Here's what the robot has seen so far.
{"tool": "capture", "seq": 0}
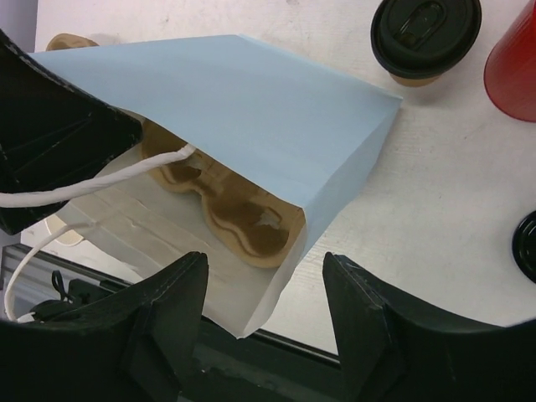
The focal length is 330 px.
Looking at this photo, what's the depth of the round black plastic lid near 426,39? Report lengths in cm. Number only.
27.6
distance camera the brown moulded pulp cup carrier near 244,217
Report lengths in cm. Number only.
27.5
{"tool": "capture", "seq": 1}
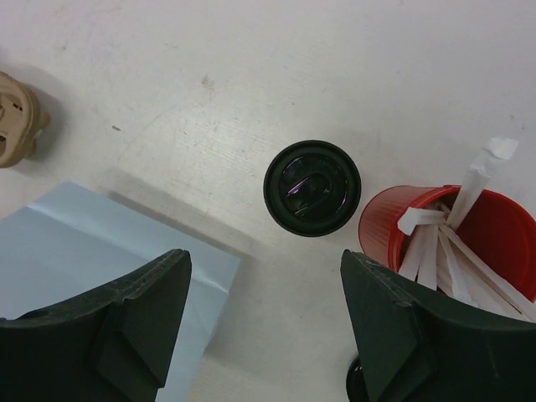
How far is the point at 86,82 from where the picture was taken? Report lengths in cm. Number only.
41.5
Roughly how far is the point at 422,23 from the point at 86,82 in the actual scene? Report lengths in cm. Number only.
41.4
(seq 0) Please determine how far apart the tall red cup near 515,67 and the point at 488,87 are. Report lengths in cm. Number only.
7.1
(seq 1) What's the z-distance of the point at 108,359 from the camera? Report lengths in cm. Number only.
7.4
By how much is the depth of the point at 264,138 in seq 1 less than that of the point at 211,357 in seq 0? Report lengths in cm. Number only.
9.2
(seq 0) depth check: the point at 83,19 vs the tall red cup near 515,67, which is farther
point at 83,19
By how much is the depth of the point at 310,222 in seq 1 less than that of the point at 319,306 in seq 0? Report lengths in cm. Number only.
13.4
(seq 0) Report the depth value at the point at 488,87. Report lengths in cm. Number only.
34.1
